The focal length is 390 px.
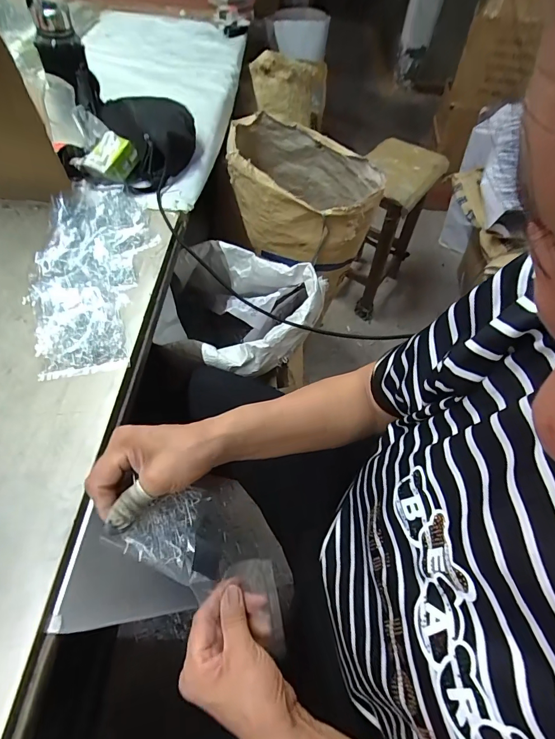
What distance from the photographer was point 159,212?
63.4 cm

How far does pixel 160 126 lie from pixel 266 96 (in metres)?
0.947

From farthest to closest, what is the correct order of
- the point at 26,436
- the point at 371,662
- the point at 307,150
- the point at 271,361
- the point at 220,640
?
the point at 307,150
the point at 271,361
the point at 26,436
the point at 220,640
the point at 371,662

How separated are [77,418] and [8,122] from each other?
0.412 m

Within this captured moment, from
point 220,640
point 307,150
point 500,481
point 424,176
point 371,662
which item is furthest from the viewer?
point 424,176

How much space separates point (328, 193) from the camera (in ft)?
3.542

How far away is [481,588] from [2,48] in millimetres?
670

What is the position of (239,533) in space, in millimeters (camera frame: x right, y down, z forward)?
(-105, 448, 1055)

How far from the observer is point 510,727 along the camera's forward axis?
0.632 feet

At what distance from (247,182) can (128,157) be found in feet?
0.899

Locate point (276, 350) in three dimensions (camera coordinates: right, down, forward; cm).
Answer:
(-0.1, -3.1, 64.4)

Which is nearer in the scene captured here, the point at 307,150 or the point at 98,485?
the point at 98,485

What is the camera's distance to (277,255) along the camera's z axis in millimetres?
958

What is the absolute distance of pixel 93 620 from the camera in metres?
0.334

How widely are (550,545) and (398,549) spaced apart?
4.85 inches

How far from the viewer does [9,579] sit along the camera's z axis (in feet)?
1.064

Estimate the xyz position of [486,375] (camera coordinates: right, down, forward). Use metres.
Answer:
(0.136, 0.004, 0.251)

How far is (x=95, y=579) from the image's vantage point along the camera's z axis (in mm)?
352

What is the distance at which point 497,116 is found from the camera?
1.582 m

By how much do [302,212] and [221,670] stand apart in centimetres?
80.1

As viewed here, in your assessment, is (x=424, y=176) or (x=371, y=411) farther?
(x=424, y=176)

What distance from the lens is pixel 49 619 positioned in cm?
31.7

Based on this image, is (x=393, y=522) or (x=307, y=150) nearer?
(x=393, y=522)
